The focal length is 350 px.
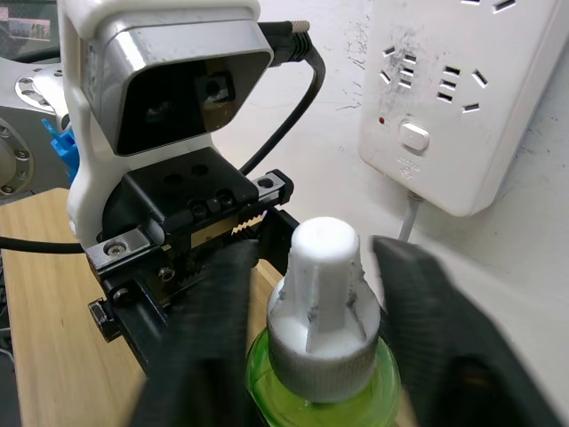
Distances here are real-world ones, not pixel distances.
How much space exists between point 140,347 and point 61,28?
9.3 cm

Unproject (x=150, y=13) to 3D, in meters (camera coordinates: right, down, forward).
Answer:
(-0.032, -0.048, 0.082)

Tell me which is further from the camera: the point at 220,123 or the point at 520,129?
the point at 520,129

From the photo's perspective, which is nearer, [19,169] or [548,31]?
[548,31]

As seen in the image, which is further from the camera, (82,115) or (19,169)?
(19,169)

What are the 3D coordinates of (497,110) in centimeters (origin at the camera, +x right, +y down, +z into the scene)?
(11.0, -5.2, 17.7)

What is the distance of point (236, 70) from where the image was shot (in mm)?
99

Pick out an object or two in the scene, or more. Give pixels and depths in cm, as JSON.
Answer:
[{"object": "white cap", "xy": [322, 294], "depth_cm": 7.3}]

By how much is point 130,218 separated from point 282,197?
59mm

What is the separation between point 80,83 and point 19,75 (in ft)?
0.402

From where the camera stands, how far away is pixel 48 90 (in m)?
0.184

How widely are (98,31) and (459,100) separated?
0.177 m

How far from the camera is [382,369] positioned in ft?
0.305

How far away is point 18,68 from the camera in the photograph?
0.190 m

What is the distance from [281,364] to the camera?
83mm

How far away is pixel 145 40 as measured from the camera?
79mm

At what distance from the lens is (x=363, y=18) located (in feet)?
0.792

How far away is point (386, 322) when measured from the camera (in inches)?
3.10
